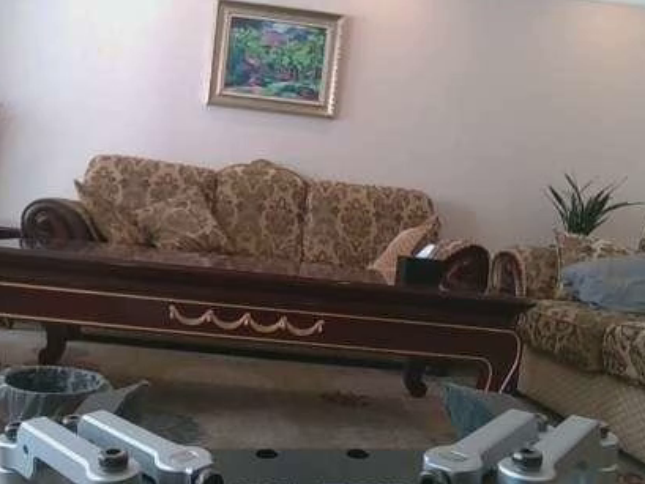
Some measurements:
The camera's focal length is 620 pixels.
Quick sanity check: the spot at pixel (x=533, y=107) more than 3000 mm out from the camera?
yes
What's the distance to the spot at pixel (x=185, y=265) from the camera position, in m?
roughly 1.74 m
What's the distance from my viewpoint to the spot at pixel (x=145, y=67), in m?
roughly 3.72 m
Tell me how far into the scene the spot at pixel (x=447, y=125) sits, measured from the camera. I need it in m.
roughly 4.00 m
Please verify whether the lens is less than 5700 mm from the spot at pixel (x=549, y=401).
yes
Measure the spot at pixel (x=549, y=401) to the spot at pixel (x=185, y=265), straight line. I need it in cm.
roughly 157 cm
